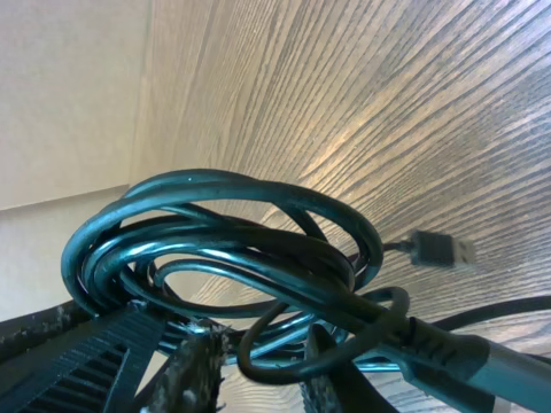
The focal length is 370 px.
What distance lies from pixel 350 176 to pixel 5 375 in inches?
9.35

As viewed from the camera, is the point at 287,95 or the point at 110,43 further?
the point at 110,43

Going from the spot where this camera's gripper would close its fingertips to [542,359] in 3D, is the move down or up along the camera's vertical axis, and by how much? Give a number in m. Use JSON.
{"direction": "down", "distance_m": 0.047}

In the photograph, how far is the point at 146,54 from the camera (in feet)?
2.003

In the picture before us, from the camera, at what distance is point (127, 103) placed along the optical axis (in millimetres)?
720

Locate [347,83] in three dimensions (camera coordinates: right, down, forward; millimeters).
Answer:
(51, -88, 266)

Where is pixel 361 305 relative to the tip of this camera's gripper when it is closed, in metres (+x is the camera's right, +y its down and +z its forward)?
(0.024, -0.009, 0.001)

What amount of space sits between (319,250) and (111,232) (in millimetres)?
57

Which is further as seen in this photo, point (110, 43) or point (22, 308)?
point (22, 308)

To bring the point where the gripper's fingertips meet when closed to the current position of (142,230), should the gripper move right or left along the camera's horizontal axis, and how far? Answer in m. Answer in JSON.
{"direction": "left", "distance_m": 0.033}

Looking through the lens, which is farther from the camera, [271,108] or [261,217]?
[261,217]

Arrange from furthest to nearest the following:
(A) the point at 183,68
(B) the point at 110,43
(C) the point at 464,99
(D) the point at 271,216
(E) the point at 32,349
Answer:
(B) the point at 110,43 > (A) the point at 183,68 > (D) the point at 271,216 > (C) the point at 464,99 > (E) the point at 32,349

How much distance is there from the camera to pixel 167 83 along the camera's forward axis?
0.562m

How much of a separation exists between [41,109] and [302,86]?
0.547m

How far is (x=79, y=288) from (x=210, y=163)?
1.319ft

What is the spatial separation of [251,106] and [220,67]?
7.3 cm

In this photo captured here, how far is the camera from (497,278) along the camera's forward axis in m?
0.212

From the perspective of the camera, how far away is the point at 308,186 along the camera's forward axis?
1.105ft

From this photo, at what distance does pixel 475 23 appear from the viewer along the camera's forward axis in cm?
18.6

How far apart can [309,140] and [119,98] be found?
51.7 cm

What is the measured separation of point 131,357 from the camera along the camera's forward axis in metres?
0.126

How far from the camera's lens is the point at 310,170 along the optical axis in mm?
328

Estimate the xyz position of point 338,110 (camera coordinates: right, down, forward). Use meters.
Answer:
(0.047, -0.072, 0.281)

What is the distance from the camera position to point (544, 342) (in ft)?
0.657

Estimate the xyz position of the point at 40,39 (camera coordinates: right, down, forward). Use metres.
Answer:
(-0.334, -0.238, 0.518)

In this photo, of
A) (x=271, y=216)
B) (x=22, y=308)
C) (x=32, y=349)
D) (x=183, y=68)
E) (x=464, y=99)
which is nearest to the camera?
(x=32, y=349)

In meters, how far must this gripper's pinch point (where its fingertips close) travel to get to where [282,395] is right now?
0.468
